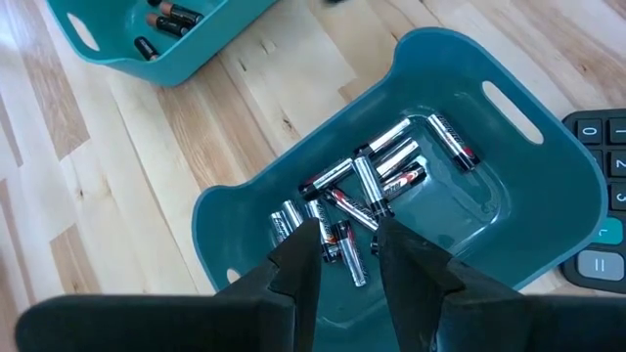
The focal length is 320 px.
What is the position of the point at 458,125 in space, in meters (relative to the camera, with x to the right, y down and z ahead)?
(0.102, -0.041, 0.233)

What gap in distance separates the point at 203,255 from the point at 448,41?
7.53 inches

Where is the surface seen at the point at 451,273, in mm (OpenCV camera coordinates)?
(28, 20, 68)

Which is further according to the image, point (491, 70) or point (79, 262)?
point (79, 262)

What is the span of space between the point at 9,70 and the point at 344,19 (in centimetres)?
41.2

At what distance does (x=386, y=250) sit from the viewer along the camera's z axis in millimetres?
94

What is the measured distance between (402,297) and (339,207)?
0.165 meters

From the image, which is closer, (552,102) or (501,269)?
(501,269)

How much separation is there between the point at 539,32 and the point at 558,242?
172 mm

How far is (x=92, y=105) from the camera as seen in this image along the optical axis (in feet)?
1.120

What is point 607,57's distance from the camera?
0.740 feet

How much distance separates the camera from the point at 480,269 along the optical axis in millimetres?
197

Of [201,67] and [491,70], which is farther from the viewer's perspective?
[201,67]

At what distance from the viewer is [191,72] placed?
30.2 centimetres

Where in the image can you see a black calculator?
(618,197)

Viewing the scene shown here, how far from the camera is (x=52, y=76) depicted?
0.364 m

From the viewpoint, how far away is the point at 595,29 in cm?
23.1

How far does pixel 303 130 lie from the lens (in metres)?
0.276
